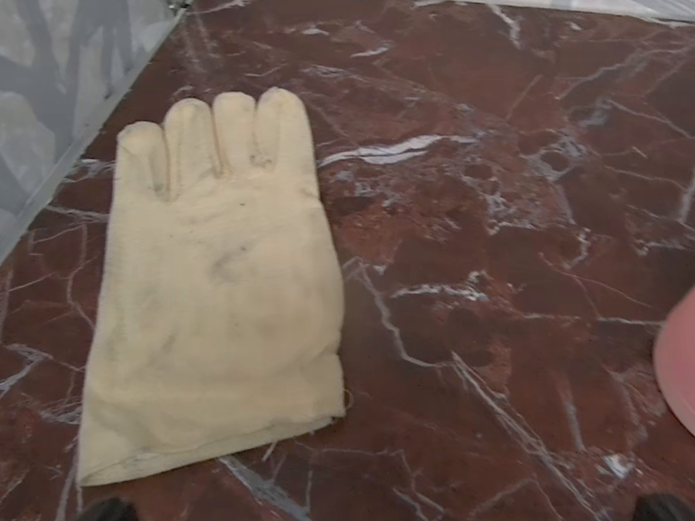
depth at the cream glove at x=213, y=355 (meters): 0.28
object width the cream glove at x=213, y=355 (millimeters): 142
